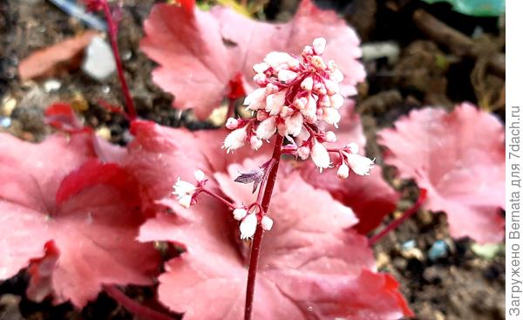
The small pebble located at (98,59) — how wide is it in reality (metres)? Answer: My estimate is 0.014 metres.
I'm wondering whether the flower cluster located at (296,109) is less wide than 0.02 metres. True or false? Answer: False
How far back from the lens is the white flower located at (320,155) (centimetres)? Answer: About 25.9 centimetres.
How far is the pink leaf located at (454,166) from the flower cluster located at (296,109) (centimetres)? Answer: That's roughly 14.4 centimetres.
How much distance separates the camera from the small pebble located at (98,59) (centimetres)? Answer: About 44.7 centimetres from the camera.
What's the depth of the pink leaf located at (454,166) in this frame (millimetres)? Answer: Approximately 380 millimetres.
